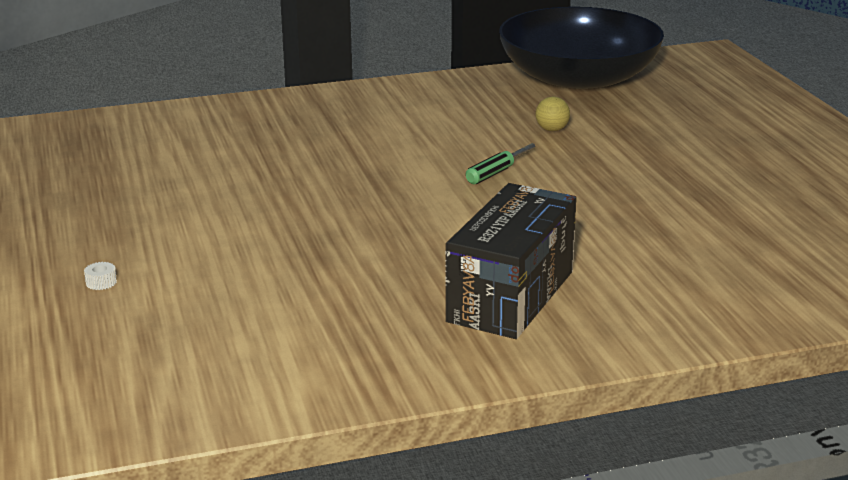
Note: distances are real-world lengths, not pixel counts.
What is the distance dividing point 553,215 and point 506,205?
4.3 cm

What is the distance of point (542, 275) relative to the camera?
3.680ft

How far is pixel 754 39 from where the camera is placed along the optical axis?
14.615 feet

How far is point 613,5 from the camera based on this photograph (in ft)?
15.724

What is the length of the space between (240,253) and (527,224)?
0.921 ft

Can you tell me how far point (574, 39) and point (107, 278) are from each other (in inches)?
29.77

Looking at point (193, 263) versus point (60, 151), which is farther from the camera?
point (60, 151)

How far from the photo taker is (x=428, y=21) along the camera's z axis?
4.644 meters

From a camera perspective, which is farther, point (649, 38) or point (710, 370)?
point (649, 38)

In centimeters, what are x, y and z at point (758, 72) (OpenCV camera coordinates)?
(40.8, -20.4, 164.7)

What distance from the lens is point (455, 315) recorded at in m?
1.113

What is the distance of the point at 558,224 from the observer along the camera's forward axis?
1133 mm

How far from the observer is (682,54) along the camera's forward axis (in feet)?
5.598

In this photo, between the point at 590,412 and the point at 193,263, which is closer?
the point at 590,412

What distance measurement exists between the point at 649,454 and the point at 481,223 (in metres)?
1.416

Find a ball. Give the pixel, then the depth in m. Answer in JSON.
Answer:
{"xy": [552, 113], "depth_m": 1.461}

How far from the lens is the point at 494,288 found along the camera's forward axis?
3.556 ft

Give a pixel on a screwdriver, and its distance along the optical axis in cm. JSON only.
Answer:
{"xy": [494, 165], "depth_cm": 137.1}

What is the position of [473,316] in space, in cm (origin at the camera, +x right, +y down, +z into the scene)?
(4.1, 6.3, 110.5)
